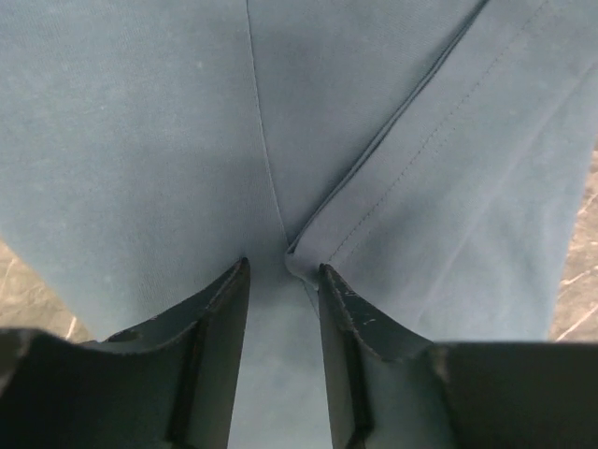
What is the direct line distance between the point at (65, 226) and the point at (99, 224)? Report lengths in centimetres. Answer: 1.1 cm.
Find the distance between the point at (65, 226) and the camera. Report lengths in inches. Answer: 5.2 in.
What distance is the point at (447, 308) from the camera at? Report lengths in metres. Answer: 0.214 m.
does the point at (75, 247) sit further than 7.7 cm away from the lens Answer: Yep.
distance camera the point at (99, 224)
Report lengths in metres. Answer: 0.134 m.
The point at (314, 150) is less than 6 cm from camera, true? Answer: Nope.
